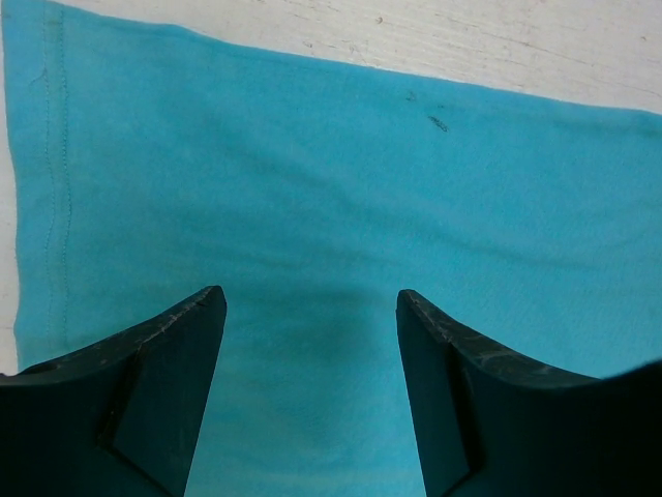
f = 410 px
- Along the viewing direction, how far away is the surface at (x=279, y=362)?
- 0.182 m
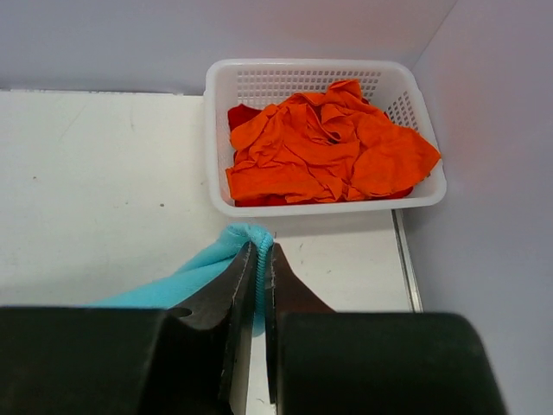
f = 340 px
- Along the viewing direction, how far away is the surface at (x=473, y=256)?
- 0.457 m
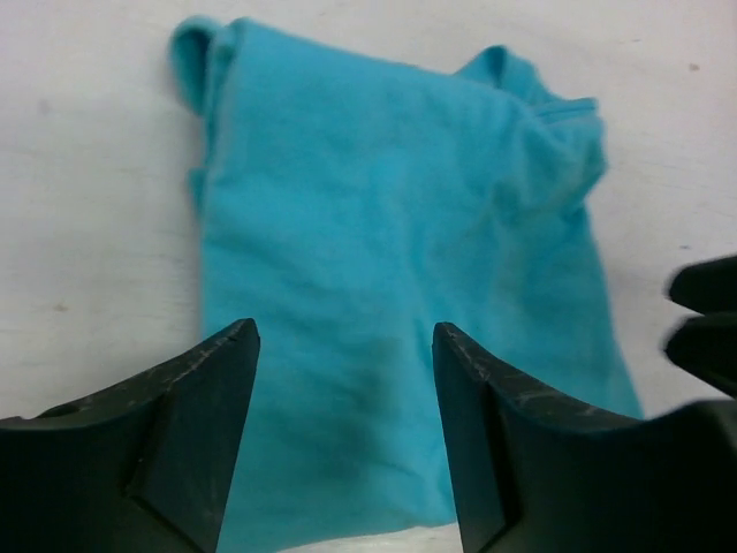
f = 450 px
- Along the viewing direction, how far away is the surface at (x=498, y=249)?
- 0.205 m
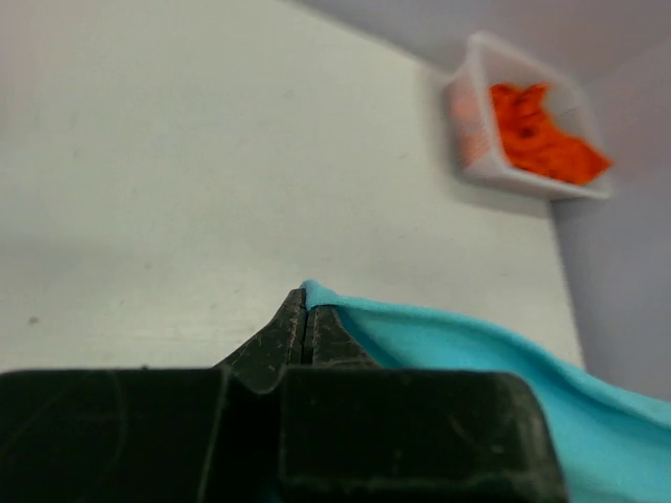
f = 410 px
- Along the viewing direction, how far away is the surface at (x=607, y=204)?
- 0.789 m
